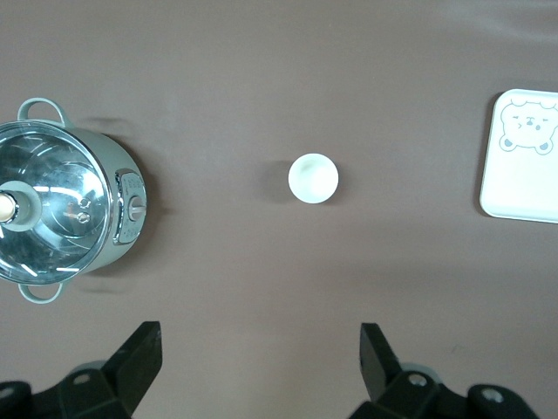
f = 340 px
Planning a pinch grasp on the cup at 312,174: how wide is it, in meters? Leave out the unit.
0.077
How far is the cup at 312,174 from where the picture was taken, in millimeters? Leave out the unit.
574
